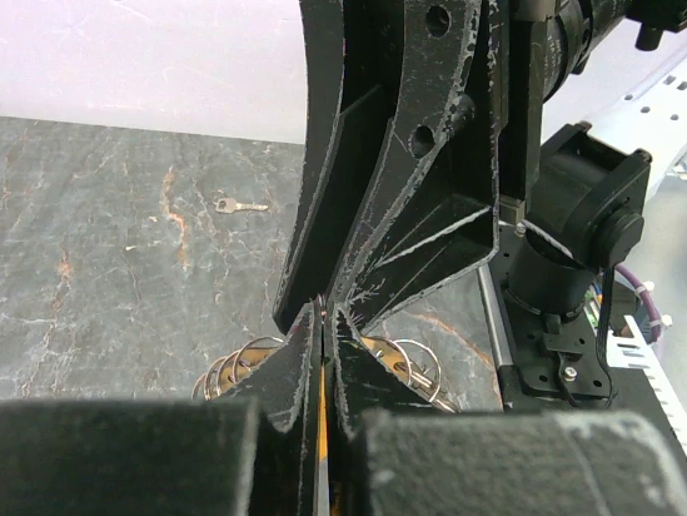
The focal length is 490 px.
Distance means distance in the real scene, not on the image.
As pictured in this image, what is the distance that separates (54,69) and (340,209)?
0.630m

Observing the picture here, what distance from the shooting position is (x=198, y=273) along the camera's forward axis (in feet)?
1.412

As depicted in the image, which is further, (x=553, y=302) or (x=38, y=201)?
(x=38, y=201)

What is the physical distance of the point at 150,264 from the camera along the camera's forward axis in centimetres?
43.4

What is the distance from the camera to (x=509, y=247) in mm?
475

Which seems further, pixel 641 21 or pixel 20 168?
pixel 20 168

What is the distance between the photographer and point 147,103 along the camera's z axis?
2.133 feet

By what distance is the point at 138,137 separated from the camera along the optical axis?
0.608m

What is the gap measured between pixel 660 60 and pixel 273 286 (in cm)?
56.3

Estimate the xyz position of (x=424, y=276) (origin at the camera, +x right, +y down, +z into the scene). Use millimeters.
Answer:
(31, 7, 187)

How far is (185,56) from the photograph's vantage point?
2.002ft

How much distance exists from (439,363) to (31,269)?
0.353 meters

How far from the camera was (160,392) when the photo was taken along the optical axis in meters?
0.337

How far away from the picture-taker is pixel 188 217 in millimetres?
490

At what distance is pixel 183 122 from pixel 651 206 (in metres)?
0.594

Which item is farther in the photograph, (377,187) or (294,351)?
(377,187)

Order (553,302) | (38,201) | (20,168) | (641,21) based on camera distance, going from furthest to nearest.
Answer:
(20,168) > (38,201) > (553,302) > (641,21)

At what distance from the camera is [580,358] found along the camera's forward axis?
1.241 ft

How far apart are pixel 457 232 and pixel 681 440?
0.276 metres

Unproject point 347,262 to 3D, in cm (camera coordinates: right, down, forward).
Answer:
(0.1, 0.1, 16.3)

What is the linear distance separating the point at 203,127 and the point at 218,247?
10.94 inches

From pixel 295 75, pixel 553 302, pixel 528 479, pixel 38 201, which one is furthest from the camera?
pixel 295 75

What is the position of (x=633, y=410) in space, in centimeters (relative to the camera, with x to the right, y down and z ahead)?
(20.8, 10.9, 35.4)
